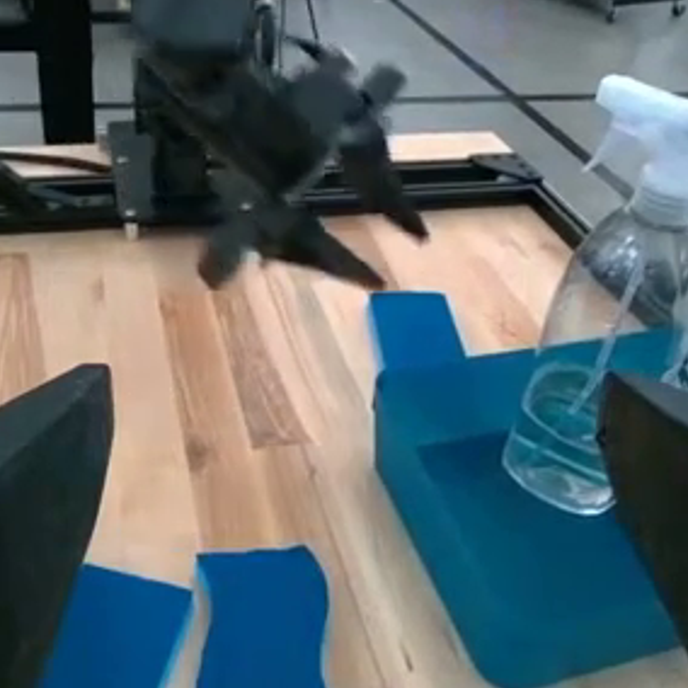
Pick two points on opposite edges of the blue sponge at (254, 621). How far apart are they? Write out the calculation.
True size ≈ 5.9 cm
Endpoints: (211, 621), (325, 621)
Size in the image = 325 - 211 = 114 px
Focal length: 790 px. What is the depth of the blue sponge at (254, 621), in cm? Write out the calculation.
Depth = focal length * true size / size in the image = 790 * 5.9 / 114 = 40.9 cm
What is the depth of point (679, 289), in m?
0.414
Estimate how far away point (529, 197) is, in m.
0.834
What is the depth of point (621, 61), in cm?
402.1
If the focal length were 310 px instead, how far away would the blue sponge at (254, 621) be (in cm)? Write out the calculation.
Depth = focal length * true size / size in the image = 310 * 5.9 / 114 = 16.0 cm
